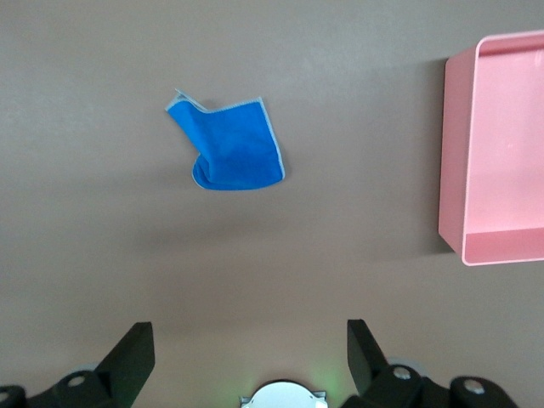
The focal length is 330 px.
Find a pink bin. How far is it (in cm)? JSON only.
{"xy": [491, 178], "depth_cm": 56.1}
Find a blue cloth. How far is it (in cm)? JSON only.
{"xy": [233, 138], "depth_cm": 54.3}
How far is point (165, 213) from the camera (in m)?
0.597
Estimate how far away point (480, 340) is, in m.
0.655
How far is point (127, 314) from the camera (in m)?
0.658
